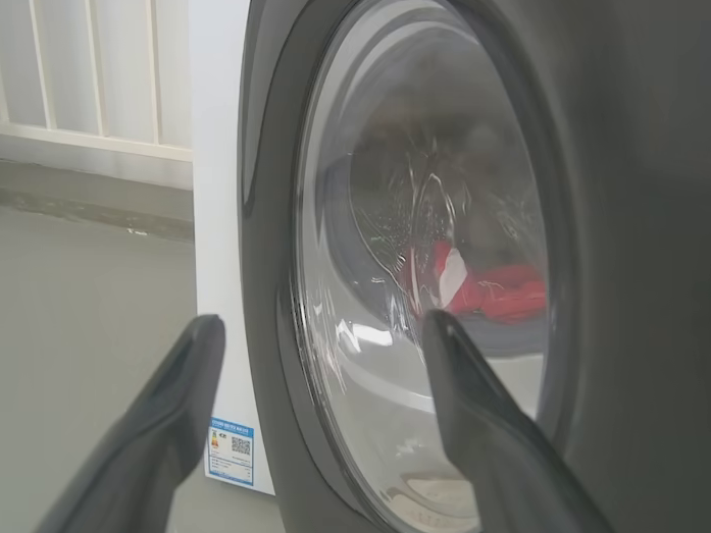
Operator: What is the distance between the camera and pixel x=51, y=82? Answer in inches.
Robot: roughly 54 in
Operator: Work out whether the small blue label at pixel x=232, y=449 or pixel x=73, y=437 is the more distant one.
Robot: pixel x=73, y=437
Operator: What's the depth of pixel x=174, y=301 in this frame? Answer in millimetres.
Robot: roughly 1151 mm
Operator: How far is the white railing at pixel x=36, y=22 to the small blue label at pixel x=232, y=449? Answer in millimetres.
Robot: roughly 1329 mm
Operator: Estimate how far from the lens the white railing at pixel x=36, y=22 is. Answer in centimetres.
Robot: roughly 130 cm
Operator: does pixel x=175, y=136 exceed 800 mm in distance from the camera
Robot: yes
